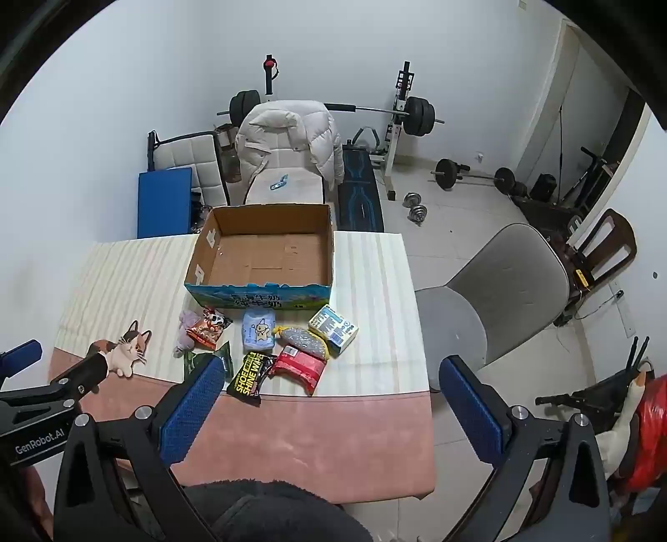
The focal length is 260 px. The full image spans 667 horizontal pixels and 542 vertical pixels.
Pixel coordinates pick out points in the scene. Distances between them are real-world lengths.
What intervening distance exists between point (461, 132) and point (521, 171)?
852mm

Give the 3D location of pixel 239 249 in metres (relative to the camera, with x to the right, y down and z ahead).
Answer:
(-0.260, -0.081, 0.648)

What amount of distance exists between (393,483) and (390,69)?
7.331 ft

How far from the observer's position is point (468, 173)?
217.2 cm

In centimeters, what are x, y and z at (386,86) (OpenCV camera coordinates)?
(37.2, -147.0, 153.5)

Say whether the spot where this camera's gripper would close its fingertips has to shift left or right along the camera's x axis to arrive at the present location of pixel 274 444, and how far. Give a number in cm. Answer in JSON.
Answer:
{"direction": "left", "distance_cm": 12.1}

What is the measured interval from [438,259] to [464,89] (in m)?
1.47

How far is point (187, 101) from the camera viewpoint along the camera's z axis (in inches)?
42.54

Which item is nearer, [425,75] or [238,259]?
[238,259]

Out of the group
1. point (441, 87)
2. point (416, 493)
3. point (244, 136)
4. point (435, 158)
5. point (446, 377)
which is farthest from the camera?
point (435, 158)

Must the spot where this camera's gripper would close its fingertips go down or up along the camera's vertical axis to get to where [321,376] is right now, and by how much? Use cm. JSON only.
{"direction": "down", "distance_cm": 15.8}

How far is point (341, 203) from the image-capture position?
1607mm

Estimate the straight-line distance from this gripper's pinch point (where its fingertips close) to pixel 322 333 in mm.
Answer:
386

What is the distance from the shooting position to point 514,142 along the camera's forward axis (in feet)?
5.91

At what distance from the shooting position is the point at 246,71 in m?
1.35

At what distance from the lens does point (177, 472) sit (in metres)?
0.34

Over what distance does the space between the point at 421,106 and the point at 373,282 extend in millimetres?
1423

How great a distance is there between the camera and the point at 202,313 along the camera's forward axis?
0.55 metres

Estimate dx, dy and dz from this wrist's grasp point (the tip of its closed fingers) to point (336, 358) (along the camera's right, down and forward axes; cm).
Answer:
(-0.4, 12.7, 38.6)

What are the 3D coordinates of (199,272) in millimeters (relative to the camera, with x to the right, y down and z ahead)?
(-324, -17, 543)

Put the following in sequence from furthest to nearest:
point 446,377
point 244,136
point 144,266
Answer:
point 244,136 > point 144,266 > point 446,377

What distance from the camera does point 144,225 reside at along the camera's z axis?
919 millimetres

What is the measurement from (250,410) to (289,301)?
24.1 cm

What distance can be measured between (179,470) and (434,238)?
1.81 meters

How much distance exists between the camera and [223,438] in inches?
15.72

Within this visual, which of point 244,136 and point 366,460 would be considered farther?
point 244,136

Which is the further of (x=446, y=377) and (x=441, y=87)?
(x=441, y=87)
